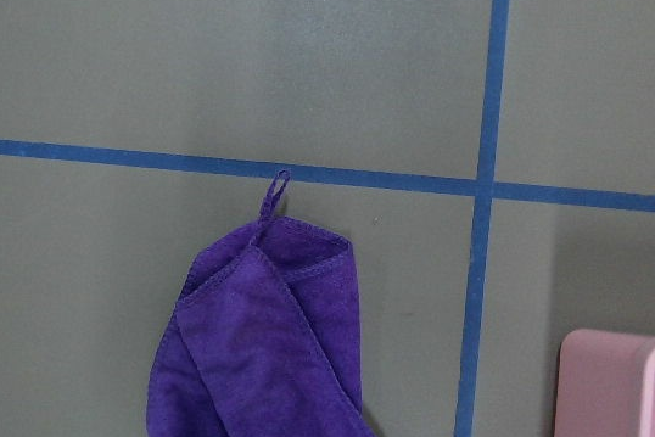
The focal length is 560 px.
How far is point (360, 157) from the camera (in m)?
0.343
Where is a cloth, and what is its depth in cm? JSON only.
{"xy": [261, 435], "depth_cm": 31.8}
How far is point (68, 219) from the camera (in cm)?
35.6
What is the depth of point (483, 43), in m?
0.340
